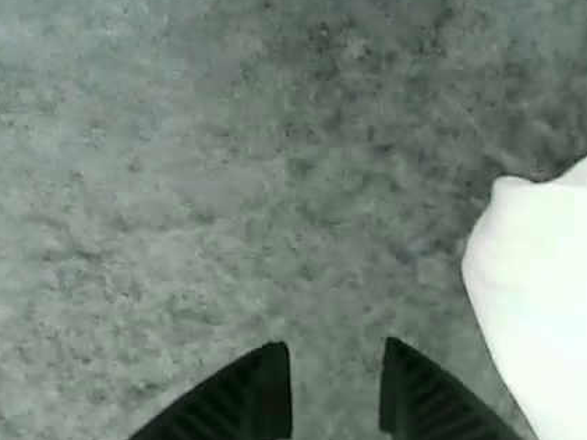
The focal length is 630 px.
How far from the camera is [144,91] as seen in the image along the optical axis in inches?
6.87

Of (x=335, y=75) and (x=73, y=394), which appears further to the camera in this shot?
(x=73, y=394)

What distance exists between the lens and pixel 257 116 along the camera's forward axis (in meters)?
0.175

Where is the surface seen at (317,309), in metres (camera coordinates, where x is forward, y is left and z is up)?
(0.189, -0.007, -0.027)

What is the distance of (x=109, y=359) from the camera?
19.4 cm

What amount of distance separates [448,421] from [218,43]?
0.378 ft

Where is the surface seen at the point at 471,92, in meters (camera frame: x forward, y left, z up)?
(0.172, -0.049, 0.035)

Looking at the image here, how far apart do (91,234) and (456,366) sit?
117mm

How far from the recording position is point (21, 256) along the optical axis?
0.187m

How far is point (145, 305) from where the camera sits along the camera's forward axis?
0.623 feet

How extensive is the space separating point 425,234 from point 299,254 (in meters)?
0.038

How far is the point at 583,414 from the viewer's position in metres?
0.189

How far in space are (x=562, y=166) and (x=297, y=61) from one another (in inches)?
3.13

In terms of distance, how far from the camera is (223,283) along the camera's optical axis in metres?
0.188

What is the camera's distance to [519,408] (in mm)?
195

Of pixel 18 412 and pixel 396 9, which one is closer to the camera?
pixel 396 9

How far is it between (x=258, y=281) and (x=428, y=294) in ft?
0.168

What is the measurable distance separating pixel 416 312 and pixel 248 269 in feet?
0.172

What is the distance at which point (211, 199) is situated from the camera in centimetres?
18.1

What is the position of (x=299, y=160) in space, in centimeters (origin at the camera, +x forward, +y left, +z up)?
(17.8, -0.2, 1.7)

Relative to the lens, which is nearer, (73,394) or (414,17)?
(414,17)
